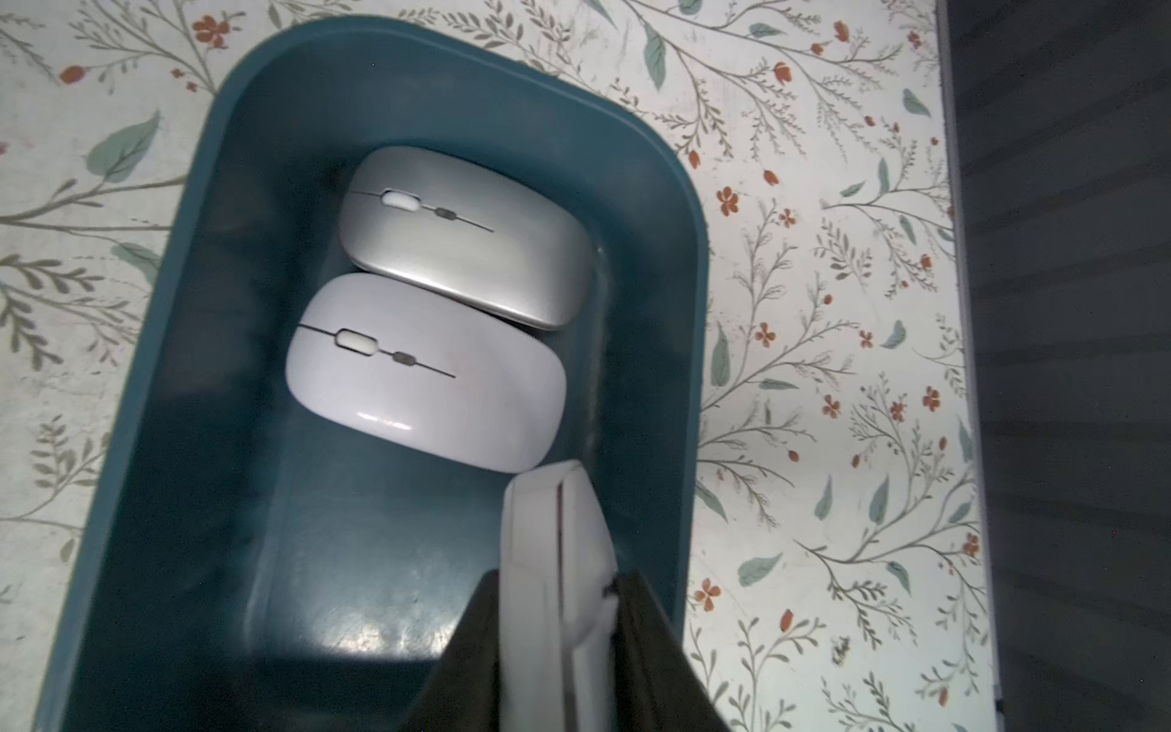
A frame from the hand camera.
shallower of the floral mat at pixel (791,316) and the silver mouse at pixel (463,233) - the silver mouse
the silver mouse at pixel (463,233) measured width - 55 millimetres
real length of the silver mouse at pixel (463,233) - 109 millimetres
depth of the storage box at pixel (189,329) - 113 millimetres
